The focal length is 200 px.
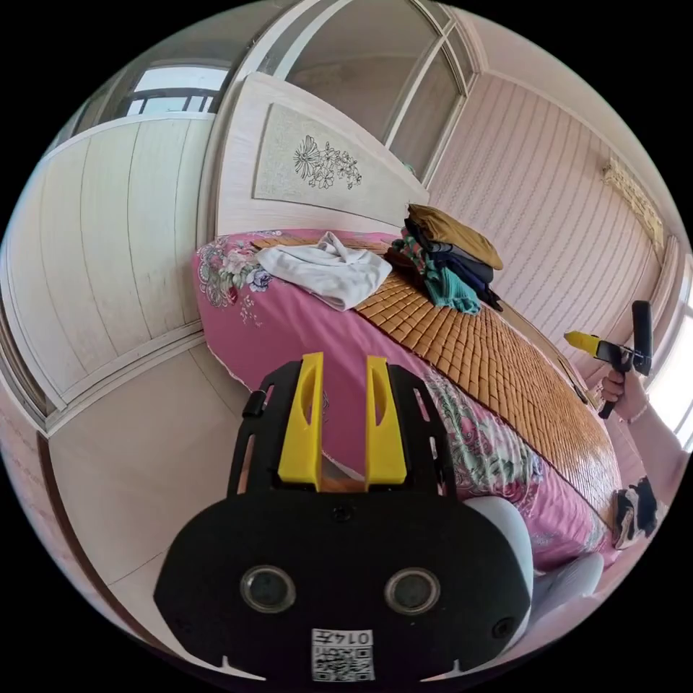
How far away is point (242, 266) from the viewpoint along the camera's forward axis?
0.422 m

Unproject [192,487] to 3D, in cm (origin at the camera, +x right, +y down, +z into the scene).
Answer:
(-51.8, 44.2, 46.3)

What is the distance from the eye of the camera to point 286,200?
0.640 meters

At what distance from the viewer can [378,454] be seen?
6.7 centimetres

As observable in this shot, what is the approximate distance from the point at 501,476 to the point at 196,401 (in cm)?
98.5

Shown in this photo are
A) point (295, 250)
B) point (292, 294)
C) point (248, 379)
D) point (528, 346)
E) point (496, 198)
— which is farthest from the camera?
point (496, 198)

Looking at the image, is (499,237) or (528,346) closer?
(528,346)

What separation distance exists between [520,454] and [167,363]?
1.269 m

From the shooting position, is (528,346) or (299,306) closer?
(299,306)

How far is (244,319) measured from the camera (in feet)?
1.492

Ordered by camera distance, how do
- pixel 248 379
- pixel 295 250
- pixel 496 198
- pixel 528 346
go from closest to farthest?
1. pixel 295 250
2. pixel 248 379
3. pixel 528 346
4. pixel 496 198

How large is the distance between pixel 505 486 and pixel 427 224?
2.343 ft

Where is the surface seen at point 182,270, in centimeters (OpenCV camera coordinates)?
(-61.4, -30.8, 56.2)

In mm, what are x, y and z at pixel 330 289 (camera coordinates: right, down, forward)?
(-38, -132, 408)

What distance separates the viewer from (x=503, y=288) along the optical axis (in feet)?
5.840

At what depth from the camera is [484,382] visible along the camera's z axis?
404 mm

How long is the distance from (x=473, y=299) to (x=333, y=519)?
0.805 meters

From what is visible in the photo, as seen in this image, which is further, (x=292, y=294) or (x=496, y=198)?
(x=496, y=198)

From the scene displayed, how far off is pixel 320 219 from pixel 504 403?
1036mm

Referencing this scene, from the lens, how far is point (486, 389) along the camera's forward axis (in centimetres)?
38.7

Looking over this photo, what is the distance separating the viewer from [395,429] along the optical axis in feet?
0.249

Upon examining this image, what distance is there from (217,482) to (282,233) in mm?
935

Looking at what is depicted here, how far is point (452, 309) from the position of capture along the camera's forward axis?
68.0cm
